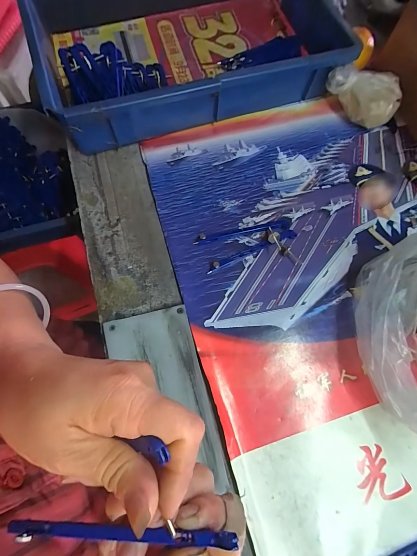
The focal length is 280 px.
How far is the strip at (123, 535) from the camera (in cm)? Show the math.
Opposite edges: (7, 529), (238, 540)
Actual size ≈ 11.9 cm
Size in pixels = sqrt((238 - 7)^2 + (540 - 529)^2) = 231 px
Distance = focal length * actual size / size in pixels = 280 * 11.9 / 231 = 14.4 cm
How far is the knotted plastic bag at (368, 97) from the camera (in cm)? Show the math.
Opposite edges: (327, 91), (401, 91)
Actual size ≈ 11.0 cm
Size in pixels = 401 - 327 = 74 px
Distance = focal length * actual size / size in pixels = 280 * 11.0 / 74 = 41.6 cm
